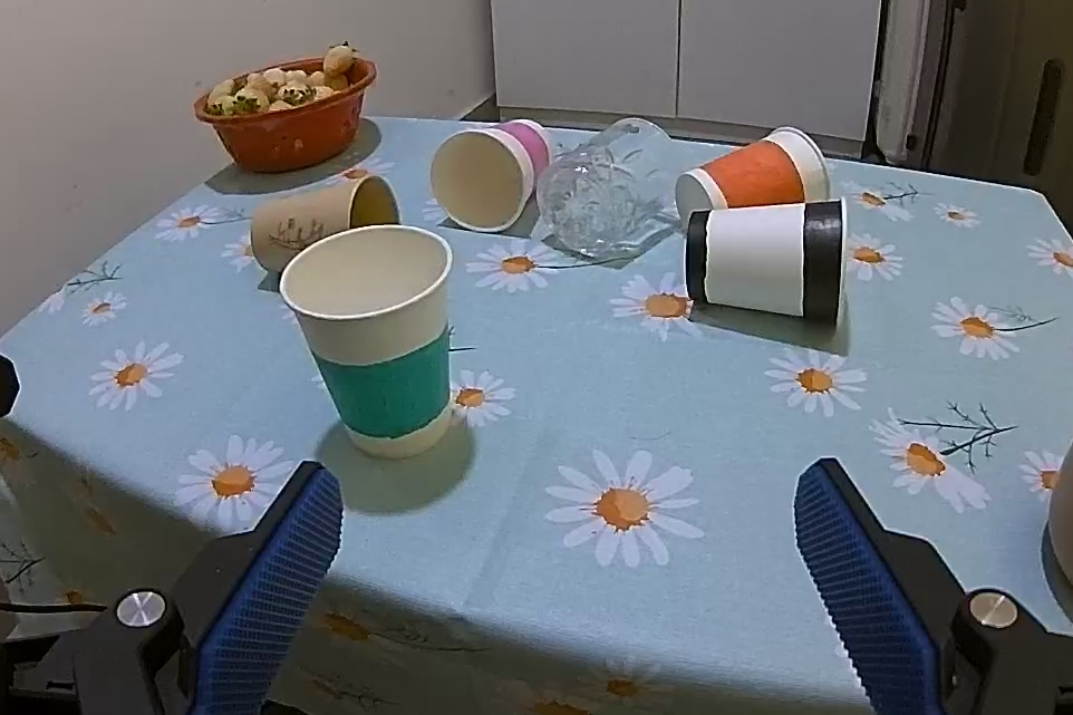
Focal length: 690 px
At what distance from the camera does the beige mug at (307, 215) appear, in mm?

410mm.

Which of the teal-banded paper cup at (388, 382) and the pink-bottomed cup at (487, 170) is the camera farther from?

The pink-bottomed cup.

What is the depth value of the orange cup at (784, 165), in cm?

44.0cm.

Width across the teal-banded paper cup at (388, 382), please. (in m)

0.060m.

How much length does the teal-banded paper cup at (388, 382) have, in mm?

104mm.

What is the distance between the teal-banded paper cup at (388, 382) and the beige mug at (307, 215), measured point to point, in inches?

7.0in.

